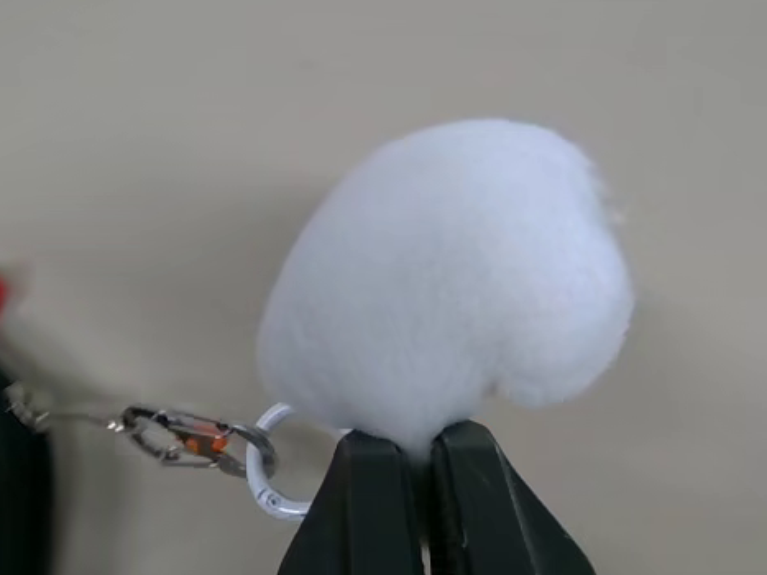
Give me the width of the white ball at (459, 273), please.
2.2 in
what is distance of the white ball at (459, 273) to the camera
3.4 in
